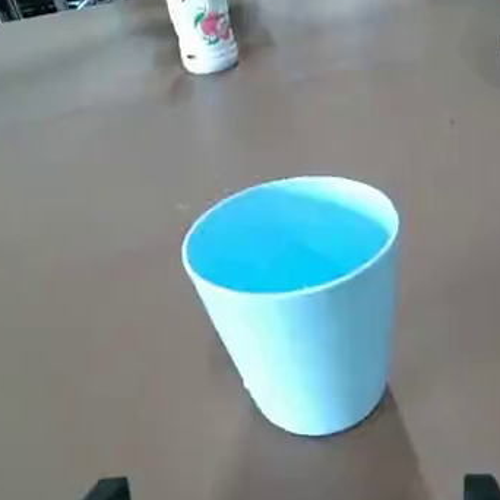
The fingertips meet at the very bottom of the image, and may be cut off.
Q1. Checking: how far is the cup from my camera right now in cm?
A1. 17.6 cm.

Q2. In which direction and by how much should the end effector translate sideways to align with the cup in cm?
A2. 0.3 cm to the left.

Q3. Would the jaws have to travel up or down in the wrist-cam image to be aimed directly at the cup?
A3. Up.

